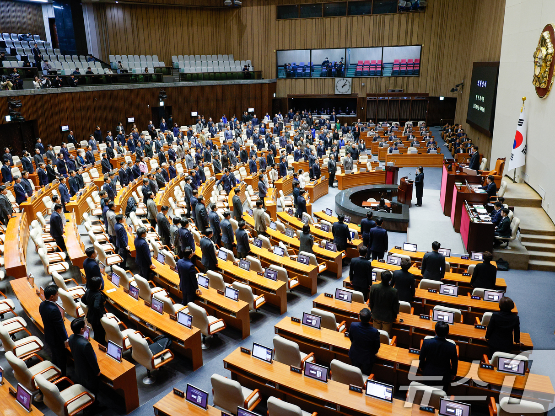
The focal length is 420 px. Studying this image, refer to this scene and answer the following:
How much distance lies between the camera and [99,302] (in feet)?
18.0

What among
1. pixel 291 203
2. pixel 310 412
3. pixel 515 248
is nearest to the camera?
pixel 310 412

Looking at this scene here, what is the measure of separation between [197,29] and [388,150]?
645 inches

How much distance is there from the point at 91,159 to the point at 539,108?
14.6 m

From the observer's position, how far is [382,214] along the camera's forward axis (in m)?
12.5

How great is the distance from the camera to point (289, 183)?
15.9 meters

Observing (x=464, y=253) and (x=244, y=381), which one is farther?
(x=464, y=253)

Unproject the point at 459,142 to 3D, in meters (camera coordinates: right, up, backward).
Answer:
(8.95, 3.21, -20.93)

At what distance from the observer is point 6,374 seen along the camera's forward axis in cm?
545

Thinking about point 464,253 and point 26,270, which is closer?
point 26,270

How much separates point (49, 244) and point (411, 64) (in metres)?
26.0

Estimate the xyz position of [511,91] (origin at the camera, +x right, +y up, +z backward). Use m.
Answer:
(7.94, 3.97, -14.51)

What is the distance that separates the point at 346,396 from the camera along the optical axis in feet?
14.8

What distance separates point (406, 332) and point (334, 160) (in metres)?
11.9

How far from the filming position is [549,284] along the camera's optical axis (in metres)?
9.02

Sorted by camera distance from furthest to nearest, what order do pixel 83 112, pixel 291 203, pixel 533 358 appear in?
pixel 83 112
pixel 291 203
pixel 533 358

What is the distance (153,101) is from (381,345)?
20911 millimetres

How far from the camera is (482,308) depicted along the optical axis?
671 cm

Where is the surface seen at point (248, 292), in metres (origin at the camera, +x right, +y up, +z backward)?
(-0.48, -1.41, -6.90)

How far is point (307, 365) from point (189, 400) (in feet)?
4.54

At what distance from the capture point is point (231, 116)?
2788 cm

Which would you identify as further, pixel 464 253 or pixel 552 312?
pixel 464 253

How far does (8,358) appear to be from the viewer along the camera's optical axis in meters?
4.57
